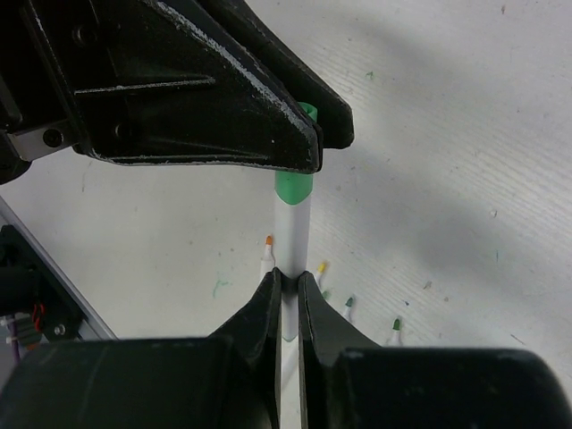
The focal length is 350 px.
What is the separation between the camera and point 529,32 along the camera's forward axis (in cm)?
21.5

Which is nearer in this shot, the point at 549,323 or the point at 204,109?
the point at 204,109

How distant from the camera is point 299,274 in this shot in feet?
0.457

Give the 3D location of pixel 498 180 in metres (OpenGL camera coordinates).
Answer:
(0.133, 0.026, -0.226)

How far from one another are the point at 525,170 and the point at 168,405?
0.814 ft

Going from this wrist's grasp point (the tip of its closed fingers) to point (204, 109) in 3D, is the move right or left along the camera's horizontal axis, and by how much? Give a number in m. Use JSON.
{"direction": "left", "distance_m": 0.024}

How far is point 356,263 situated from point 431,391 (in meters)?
0.244

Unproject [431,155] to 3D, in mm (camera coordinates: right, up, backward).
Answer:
(96, 45, -244)

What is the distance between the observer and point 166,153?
0.380 feet

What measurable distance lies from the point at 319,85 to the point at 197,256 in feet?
0.905

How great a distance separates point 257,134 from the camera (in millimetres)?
94

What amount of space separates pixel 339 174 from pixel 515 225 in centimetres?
12.5

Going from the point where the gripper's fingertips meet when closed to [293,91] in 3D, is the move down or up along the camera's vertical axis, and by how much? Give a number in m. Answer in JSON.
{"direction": "up", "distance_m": 0.055}

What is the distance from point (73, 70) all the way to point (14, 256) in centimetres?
50.3

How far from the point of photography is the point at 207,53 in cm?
9.0

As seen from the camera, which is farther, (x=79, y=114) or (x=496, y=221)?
(x=496, y=221)

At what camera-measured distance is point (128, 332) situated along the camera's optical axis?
40.0 centimetres

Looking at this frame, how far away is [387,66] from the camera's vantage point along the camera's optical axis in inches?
10.00

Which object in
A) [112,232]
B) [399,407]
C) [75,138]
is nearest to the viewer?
[399,407]

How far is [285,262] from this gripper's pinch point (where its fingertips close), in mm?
14

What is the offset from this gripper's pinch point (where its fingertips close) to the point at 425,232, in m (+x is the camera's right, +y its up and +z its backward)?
(0.095, 0.009, -0.098)

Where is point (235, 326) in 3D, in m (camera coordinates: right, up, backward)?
(-0.014, -0.026, -0.086)

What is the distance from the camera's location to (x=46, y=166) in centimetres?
45.8

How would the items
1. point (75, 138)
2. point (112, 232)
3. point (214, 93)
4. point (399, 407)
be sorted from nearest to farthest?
point (399, 407) < point (214, 93) < point (75, 138) < point (112, 232)

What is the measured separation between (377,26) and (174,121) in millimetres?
210

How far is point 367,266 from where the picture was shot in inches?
10.55

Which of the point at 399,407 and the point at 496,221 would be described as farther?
the point at 496,221
